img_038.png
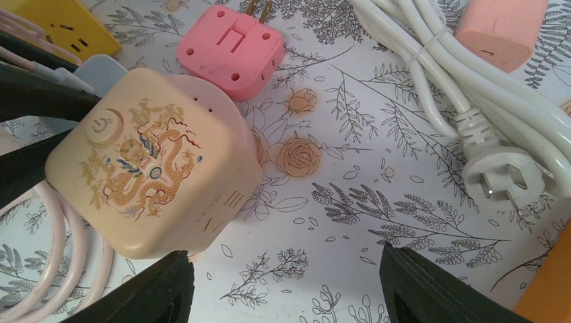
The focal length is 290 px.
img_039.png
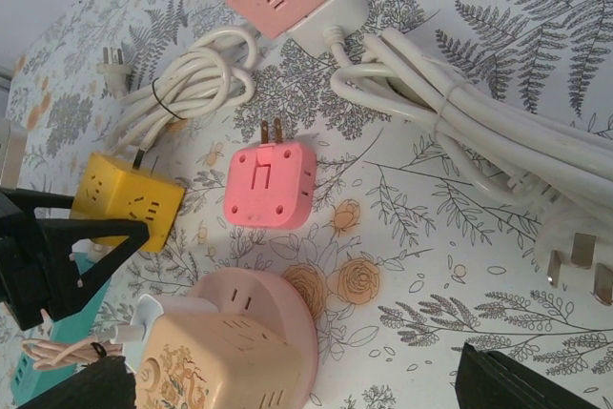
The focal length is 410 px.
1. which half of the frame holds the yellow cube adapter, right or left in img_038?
left
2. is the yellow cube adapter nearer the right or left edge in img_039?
left
